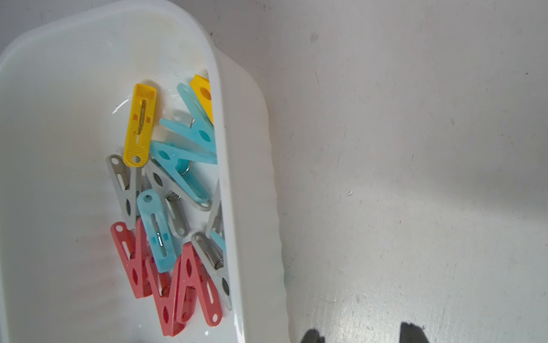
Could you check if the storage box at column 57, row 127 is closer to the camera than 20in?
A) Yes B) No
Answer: A) Yes
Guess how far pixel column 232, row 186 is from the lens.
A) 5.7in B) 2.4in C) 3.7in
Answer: A) 5.7in
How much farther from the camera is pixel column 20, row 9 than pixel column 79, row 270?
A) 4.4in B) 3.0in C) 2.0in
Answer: C) 2.0in
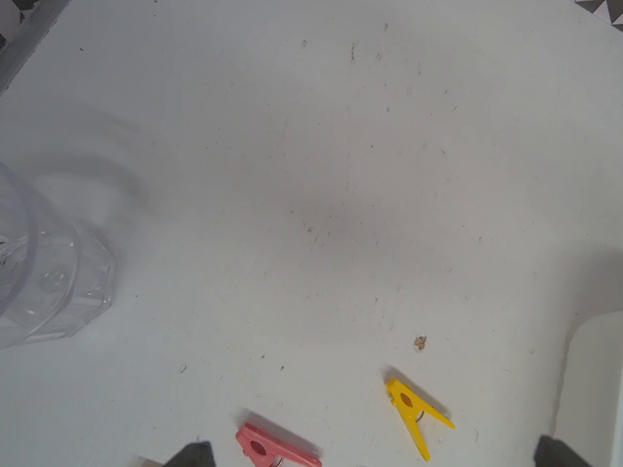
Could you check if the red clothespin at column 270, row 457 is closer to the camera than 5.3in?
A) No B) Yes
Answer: A) No
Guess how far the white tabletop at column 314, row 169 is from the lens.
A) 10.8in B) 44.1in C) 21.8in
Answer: A) 10.8in
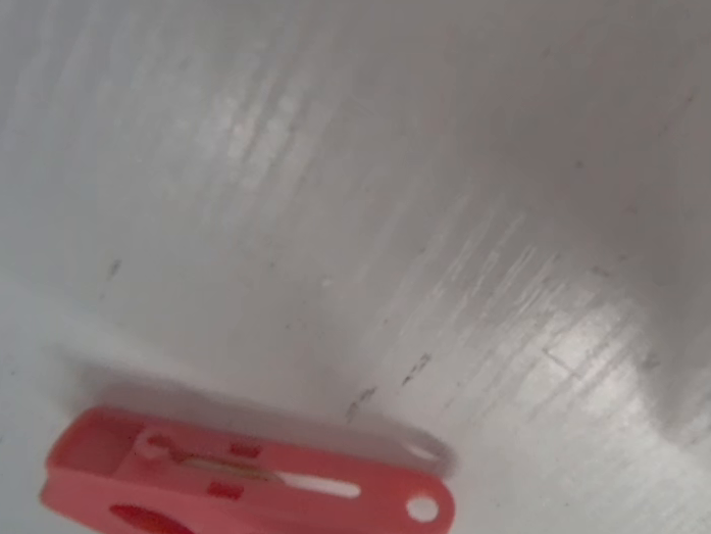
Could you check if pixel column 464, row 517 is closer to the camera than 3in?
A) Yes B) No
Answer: B) No
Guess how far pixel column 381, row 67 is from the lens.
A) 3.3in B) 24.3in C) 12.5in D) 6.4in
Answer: A) 3.3in
